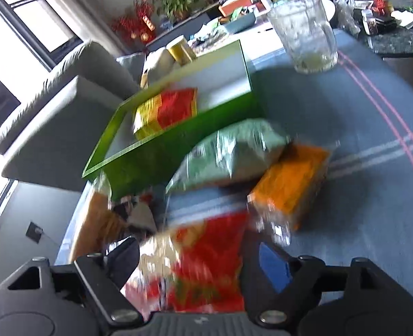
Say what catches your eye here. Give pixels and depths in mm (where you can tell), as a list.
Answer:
- orange packet (292, 185): 186 mm
- glass mug (305, 35)

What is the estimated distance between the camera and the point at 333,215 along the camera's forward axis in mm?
183

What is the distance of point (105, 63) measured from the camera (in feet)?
2.12

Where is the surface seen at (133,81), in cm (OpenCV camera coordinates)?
(-23.0, -27.7, 74.4)

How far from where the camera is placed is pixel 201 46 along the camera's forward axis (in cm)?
102.5

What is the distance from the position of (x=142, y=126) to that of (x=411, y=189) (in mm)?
394

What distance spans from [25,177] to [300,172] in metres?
0.95

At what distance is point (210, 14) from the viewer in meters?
2.04

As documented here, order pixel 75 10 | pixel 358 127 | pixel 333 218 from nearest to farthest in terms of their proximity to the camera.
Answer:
1. pixel 333 218
2. pixel 358 127
3. pixel 75 10

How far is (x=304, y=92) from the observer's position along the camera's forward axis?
0.31 metres

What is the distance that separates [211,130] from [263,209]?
12.1 centimetres

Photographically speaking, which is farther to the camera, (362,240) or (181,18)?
(181,18)

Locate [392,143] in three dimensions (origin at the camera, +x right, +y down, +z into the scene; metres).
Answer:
(0.173, -0.025, 0.189)

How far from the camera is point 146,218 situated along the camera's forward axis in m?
0.28

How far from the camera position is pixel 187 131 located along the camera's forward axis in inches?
11.10

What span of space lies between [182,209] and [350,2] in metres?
1.05

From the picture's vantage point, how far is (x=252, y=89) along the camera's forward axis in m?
0.24
